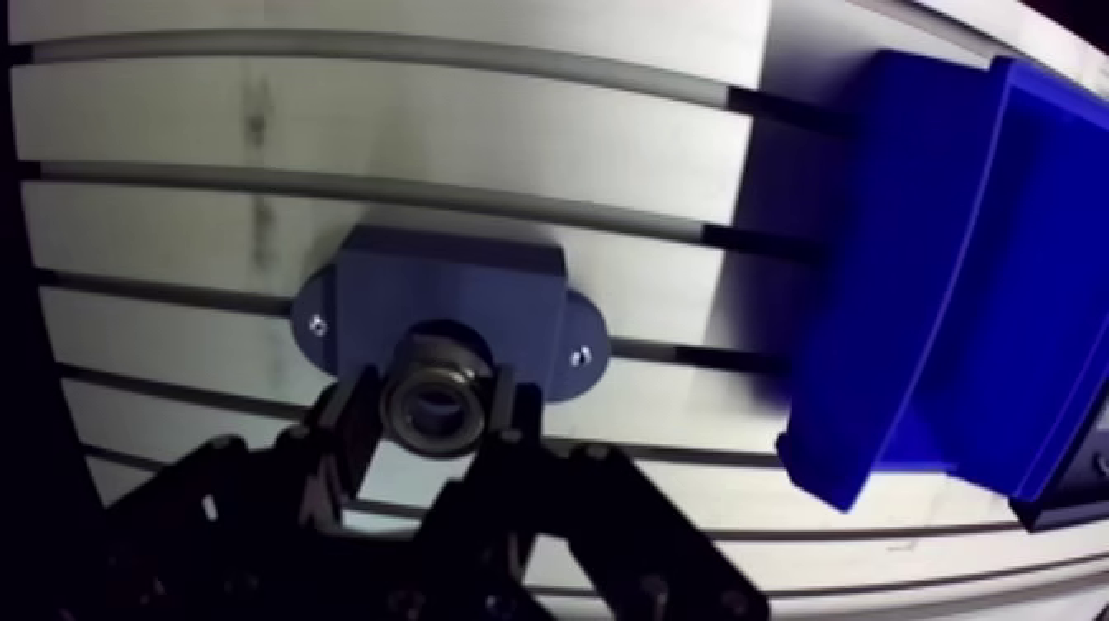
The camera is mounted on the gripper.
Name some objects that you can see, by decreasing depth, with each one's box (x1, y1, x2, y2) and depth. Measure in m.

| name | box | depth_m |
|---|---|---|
| blue plastic bin | [777, 53, 1109, 510] | 0.233 |
| black plastic part | [290, 225, 611, 401] | 0.205 |

